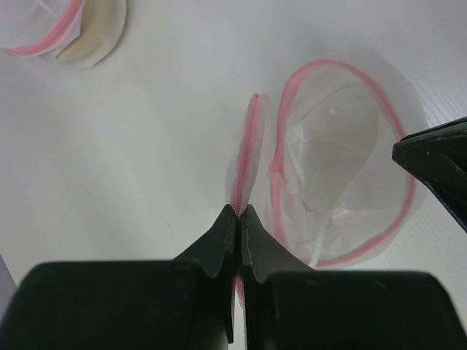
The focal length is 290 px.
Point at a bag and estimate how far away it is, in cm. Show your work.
Location: (339, 198)
Edges: (276, 139), (415, 181)
Span in pixels = √((415 − 276)² + (181 − 139)²) = 145 px
Actual span ≈ 15.4 cm
Depth = focal length × actual span / span in pixels = 290 × 15.4 / 145 = 30.8 cm
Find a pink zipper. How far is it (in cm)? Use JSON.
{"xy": [59, 29], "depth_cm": 30.9}
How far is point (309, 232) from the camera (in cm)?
32.8
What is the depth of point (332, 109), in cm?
31.1
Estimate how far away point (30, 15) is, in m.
0.313
